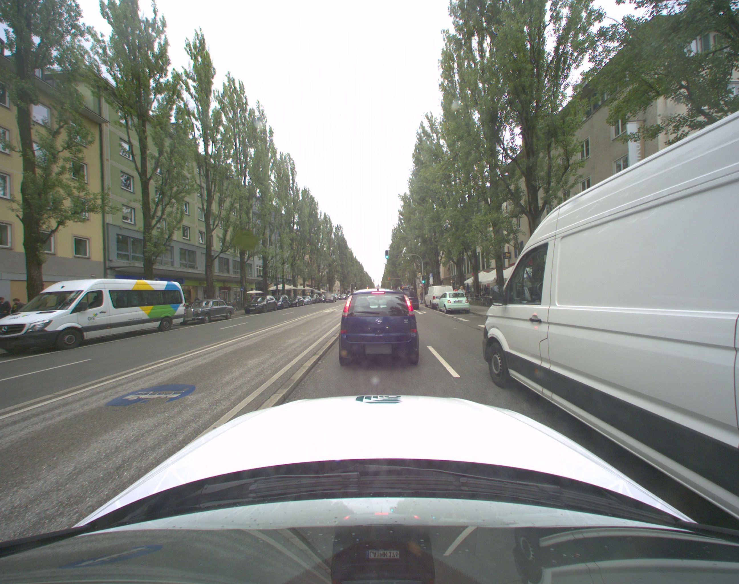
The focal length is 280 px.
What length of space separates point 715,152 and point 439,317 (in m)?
14.4

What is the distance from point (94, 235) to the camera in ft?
71.7

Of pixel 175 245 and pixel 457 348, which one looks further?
pixel 175 245

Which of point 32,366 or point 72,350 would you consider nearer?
point 32,366

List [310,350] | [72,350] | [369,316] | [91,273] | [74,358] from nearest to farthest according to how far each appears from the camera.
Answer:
[369,316], [310,350], [74,358], [72,350], [91,273]

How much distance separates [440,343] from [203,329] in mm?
12135

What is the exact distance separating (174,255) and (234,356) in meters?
30.5

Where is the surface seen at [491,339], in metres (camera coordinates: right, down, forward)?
(2.04, 0.85, 4.82)

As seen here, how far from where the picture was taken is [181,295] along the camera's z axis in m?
15.4

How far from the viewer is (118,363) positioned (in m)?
6.88

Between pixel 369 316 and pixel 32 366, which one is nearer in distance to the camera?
pixel 369 316

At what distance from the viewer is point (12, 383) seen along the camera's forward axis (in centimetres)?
548

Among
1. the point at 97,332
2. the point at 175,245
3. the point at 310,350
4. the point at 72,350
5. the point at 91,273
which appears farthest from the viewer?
the point at 175,245

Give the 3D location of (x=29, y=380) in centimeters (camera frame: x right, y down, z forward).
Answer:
(-695, 180, 558)

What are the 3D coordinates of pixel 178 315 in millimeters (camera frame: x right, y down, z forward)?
(-10630, 1321, 14961)

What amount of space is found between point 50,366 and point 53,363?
0.38m

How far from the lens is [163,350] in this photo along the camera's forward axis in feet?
27.3

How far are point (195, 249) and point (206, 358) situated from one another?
33.2 m

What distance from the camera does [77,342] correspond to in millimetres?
9939

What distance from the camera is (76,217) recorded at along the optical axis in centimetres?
1301

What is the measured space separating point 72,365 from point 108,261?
2193 cm

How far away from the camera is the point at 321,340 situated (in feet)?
27.4

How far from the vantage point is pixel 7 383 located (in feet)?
17.9
